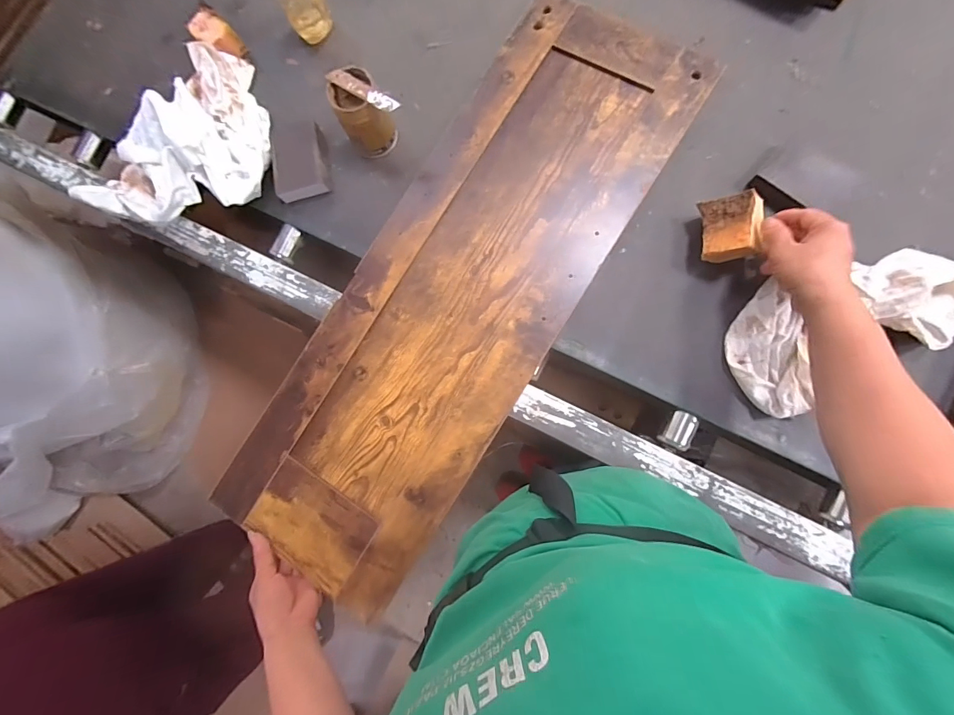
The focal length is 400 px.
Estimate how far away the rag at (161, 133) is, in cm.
56.5
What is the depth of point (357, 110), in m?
0.51
